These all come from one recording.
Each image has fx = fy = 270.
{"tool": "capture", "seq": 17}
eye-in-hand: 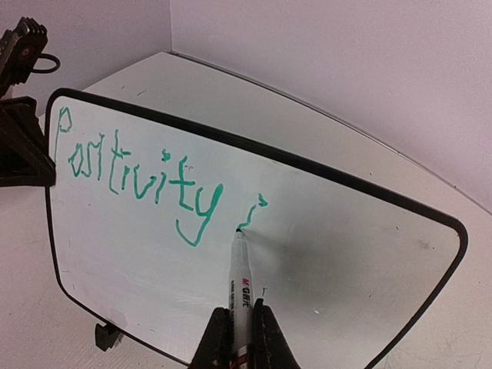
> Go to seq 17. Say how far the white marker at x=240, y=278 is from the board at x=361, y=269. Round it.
8 cm.
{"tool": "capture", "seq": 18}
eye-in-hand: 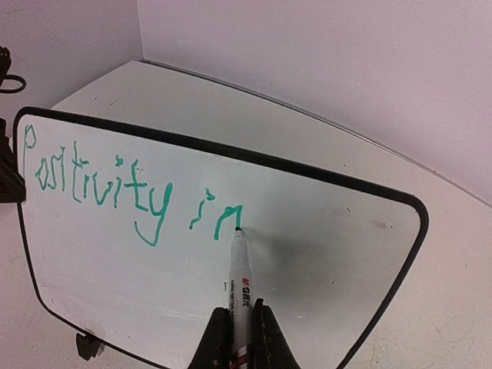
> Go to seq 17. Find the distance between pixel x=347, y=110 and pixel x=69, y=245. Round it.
54 cm.
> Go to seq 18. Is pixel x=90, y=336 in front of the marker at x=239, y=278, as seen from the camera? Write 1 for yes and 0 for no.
0
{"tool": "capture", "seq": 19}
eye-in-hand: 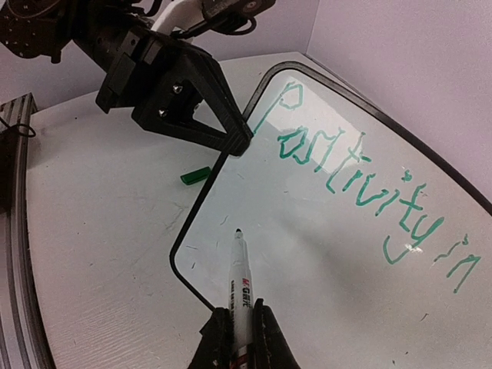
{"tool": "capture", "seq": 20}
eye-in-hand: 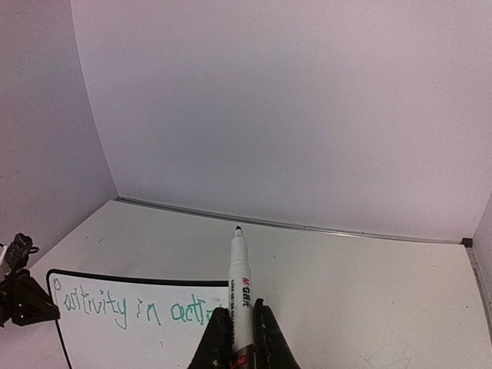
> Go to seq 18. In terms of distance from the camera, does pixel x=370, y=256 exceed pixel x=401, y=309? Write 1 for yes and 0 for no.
0
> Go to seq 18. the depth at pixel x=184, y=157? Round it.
14 cm.
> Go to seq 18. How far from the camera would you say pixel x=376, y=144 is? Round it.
51 cm.
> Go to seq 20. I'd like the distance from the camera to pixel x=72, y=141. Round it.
73 cm.
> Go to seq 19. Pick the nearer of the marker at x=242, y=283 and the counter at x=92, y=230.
The marker.
